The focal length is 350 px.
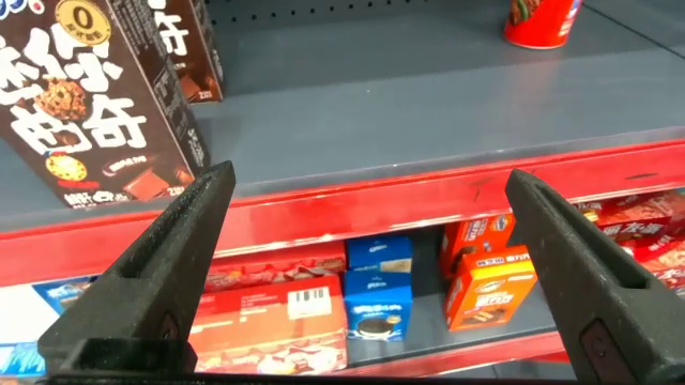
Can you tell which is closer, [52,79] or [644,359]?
[644,359]

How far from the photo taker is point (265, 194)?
0.736 feet

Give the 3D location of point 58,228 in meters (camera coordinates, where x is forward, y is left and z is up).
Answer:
(0.209, 0.171, -0.019)

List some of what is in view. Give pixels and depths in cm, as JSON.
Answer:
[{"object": "brown cookie box", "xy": [87, 96], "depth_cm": 16.6}]

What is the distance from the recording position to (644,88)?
1.018 ft

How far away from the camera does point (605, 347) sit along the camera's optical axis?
7.5cm

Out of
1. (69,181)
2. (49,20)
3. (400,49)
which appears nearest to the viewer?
(49,20)

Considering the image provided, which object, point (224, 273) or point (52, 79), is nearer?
point (52, 79)

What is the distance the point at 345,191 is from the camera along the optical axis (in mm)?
225

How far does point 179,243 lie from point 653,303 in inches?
4.25

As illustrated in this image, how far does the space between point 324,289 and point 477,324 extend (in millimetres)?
268

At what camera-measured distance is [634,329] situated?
0.067m

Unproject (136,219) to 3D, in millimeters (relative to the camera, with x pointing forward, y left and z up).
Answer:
(213, 126, -14)

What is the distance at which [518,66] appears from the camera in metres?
0.350

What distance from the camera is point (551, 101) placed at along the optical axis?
0.305 metres

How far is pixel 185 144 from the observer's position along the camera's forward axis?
0.205 meters

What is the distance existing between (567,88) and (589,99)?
0.023 metres
